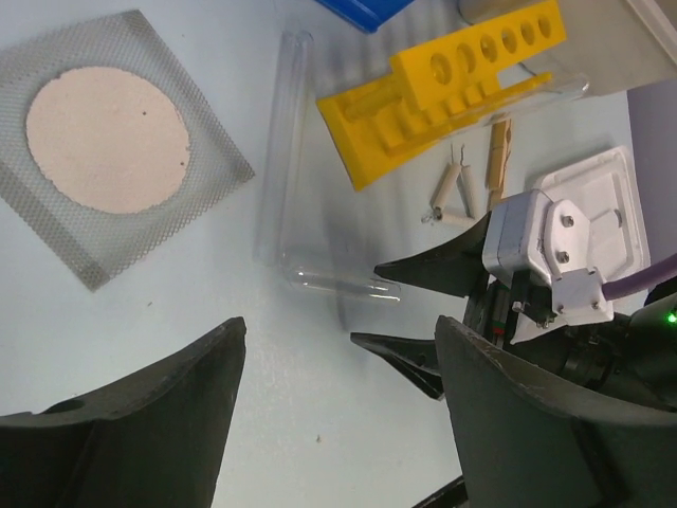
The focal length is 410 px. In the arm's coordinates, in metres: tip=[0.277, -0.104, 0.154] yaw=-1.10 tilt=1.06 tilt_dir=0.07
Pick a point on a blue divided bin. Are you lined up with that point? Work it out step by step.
Blue divided bin: pixel (365, 16)
Going straight down, the gripper lands at: (210, 295)
Gap right in the image ~ 0.121 m
Gap up in the image ~ 0.228 m
Image right, in the arm's axes = (cos(yaw), sin(yaw)) = (cos(-1.10), sin(-1.10)) = (0.454, -0.891)
Image up, in the arm's axes = (-sin(yaw), cos(yaw)) = (0.891, 0.454)
Move = gap right * image right + gap up * image up = 0.121 * (0.454, -0.891) + 0.228 * (0.891, 0.454) = (0.258, -0.004) m
New position = tip + move = (0.277, -0.104) + (0.258, -0.004) = (0.535, -0.108) m
Length of the move = sqrt(0.258**2 + (-0.004)**2) = 0.258 m
Lined up (within 0.02 m)? 0.258 >= 0.02, so no
